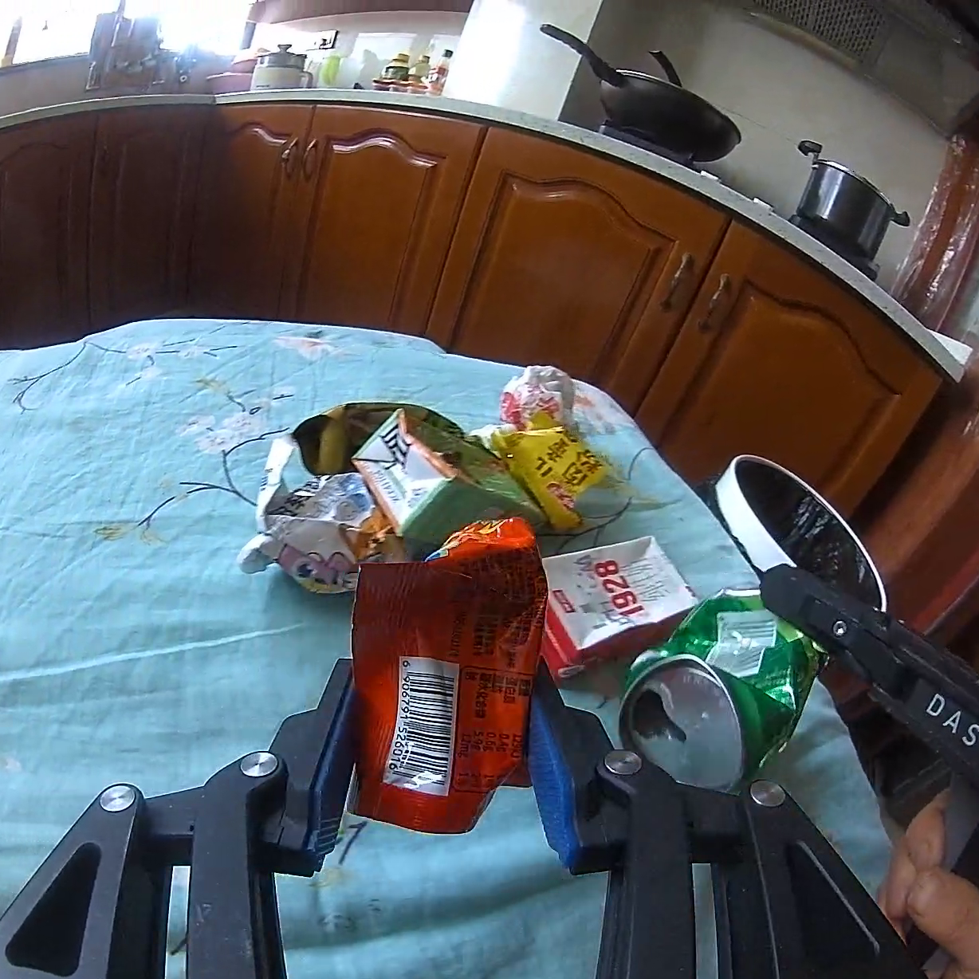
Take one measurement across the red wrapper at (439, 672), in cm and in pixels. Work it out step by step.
Real size: about 3.7 cm
Edges: (354, 667), (532, 679)
Apparent size = sqrt((532 - 354)^2 + (679 - 667)^2) = 178 px
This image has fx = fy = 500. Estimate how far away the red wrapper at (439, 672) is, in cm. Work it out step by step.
Distance = focal length * real size / apparent size = 500 * 3.7 / 178 = 10.4 cm
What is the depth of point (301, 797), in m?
0.069
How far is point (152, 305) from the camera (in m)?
1.194
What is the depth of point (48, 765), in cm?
12.3
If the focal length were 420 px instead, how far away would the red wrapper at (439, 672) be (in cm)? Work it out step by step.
Distance = focal length * real size / apparent size = 420 * 3.7 / 178 = 8.7 cm
